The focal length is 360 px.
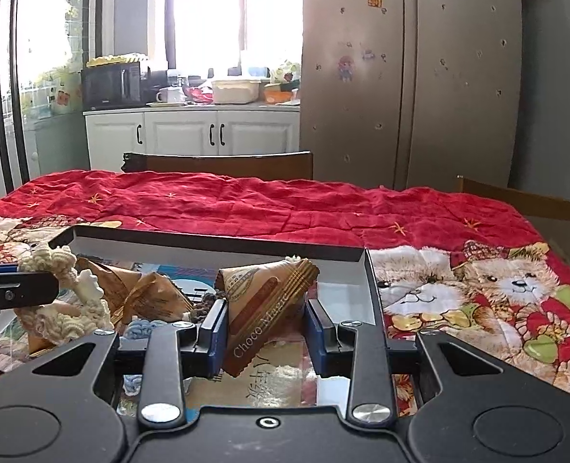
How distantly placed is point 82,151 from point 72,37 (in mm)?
786

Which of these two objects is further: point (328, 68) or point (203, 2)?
point (203, 2)

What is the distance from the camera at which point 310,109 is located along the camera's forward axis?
4.454ft

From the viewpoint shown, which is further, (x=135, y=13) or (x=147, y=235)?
(x=135, y=13)

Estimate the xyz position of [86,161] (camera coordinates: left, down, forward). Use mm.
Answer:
(1328, -467, 2123)

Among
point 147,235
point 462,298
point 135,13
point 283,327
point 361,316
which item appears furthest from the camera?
point 135,13

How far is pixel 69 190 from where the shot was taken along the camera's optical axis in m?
0.559

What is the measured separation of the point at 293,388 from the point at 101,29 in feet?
8.634

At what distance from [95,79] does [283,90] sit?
3.789ft

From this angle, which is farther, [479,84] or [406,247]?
[479,84]

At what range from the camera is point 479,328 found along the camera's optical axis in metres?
0.273

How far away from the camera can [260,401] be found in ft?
0.691

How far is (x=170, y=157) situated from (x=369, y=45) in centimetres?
88.9

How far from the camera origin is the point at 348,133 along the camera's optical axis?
1.366 m

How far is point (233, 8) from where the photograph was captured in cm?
196.8

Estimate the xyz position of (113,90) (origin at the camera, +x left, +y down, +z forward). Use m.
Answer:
(1.010, -0.833, 1.844)

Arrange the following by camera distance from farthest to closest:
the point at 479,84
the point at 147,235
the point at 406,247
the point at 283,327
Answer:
1. the point at 479,84
2. the point at 406,247
3. the point at 147,235
4. the point at 283,327

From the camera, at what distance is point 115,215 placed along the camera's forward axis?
19.14 inches

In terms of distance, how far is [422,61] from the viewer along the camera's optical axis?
1200mm

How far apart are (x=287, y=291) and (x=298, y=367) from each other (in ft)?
0.429

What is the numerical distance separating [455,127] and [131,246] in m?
1.314

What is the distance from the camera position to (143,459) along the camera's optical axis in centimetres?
4.4

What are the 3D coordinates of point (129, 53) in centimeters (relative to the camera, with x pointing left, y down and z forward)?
(106.1, -122.5, 208.7)
